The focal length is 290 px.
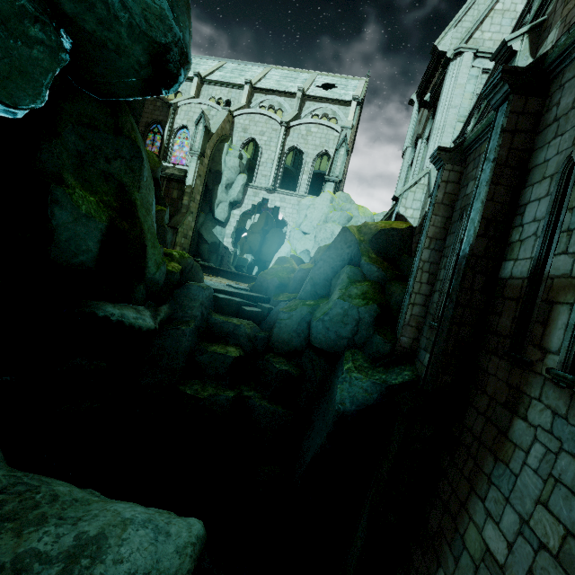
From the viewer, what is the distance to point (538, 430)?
11.8ft

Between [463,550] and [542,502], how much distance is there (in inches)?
63.6

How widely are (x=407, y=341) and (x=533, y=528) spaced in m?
5.40

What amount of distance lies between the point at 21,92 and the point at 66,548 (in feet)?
24.5

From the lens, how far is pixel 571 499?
2.97m

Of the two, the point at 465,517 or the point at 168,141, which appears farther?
the point at 168,141

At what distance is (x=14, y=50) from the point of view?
501cm

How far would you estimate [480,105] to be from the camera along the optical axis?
10805mm

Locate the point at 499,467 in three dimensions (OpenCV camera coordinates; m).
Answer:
(2.96, 2.52, 4.02)

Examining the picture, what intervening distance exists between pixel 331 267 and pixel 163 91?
7645 millimetres

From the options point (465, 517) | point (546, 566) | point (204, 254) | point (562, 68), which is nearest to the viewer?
point (546, 566)

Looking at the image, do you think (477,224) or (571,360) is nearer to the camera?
(571,360)

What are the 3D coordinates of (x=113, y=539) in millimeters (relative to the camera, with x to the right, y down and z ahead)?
(-2185, 3167, 3613)

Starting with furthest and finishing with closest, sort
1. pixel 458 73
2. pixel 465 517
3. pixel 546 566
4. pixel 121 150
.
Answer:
pixel 458 73, pixel 121 150, pixel 465 517, pixel 546 566

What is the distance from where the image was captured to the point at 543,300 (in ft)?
13.3

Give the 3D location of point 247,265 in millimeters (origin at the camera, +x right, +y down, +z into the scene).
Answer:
(-5806, -3196, 41750)

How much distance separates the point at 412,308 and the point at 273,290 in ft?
21.7

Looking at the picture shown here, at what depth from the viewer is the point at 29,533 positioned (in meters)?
3.45

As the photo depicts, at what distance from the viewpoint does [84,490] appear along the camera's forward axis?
484cm

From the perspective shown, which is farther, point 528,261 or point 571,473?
point 528,261

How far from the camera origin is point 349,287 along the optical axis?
386 inches

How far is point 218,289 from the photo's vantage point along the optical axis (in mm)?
12125

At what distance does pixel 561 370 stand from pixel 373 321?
18.8ft
